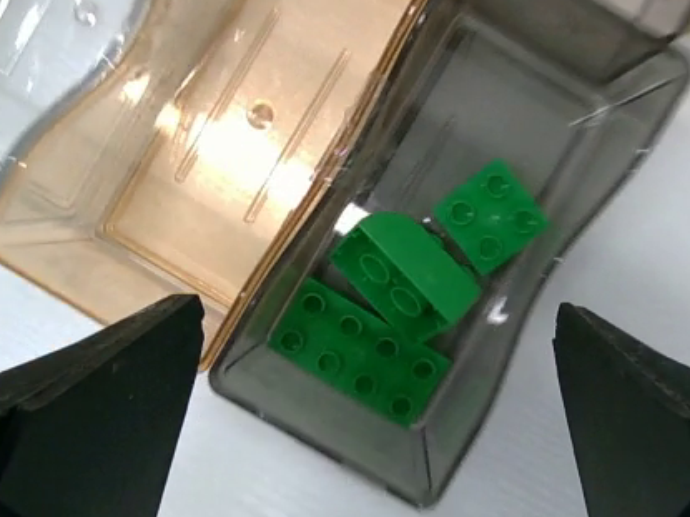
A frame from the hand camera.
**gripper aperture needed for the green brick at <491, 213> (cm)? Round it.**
3 centimeters

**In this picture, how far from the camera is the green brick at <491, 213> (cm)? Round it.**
24 centimeters

